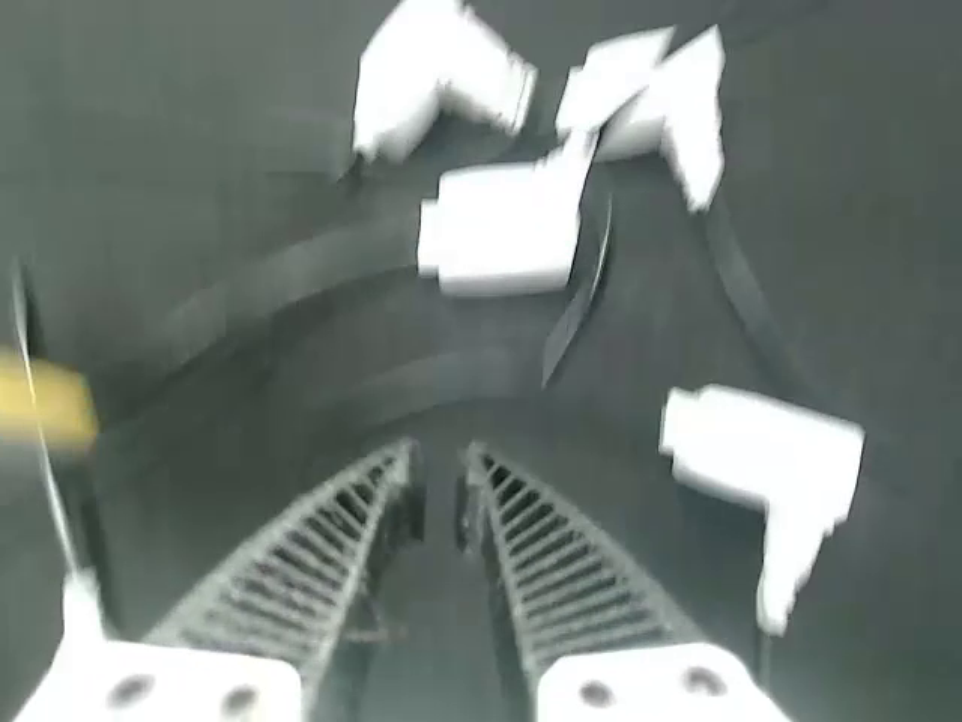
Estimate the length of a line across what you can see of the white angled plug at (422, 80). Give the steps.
True span ~ 7.0 cm
Opposite edges: (358, 80), (534, 80)
Apparent span = 534 - 358 = 176 px
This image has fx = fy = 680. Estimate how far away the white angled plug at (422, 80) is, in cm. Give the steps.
Distance from the camera = focal length * true span / apparent span = 680 * 7.0 / 176 = 27.0 cm
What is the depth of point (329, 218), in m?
0.26
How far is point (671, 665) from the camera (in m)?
0.07
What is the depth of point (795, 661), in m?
0.21
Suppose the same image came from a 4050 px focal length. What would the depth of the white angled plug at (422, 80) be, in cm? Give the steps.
Distance from the camera = focal length * true span / apparent span = 4050 * 7.0 / 176 = 161.1 cm
